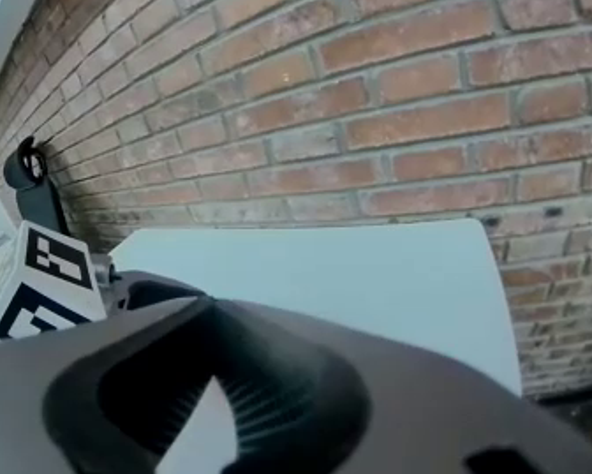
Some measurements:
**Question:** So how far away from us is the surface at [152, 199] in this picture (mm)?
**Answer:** 588 mm.

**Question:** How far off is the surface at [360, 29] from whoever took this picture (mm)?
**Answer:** 273 mm.

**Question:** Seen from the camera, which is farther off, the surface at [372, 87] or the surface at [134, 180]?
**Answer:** The surface at [134, 180].

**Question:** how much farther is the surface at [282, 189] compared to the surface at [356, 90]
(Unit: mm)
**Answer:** 134 mm.

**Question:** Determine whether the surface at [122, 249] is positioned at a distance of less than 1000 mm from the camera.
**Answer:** Yes.

